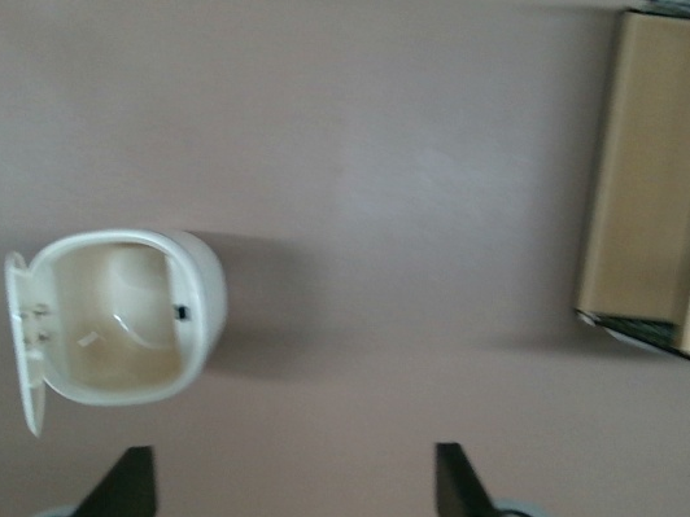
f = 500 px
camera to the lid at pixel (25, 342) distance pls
Approximately 35.5 cm.
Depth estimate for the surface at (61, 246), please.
Approximately 36.0 cm.
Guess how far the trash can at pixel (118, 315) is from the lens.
Approximately 45.2 cm.
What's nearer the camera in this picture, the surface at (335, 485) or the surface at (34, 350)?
The surface at (34, 350).
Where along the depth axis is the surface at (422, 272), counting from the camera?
Approximately 50.9 cm.
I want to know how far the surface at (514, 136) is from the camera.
Approximately 49.6 cm.
